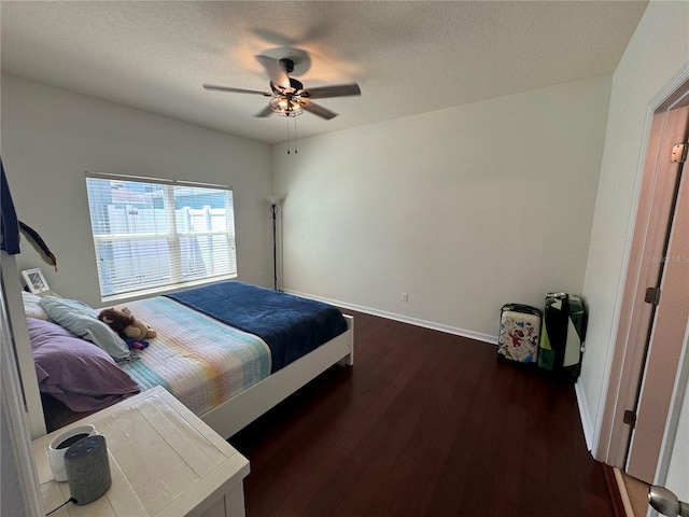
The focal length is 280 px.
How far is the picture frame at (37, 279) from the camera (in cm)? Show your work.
Edges: (29, 269), (41, 294)
Physical size ≈ 25.9 cm
Size in pixels = √((41 − 29)² + (294 − 269)²) = 28 px
Distance from the camera = focal length × physical size ÷ size in pixels = 280 × 25.9 ÷ 28 = 259.0 cm
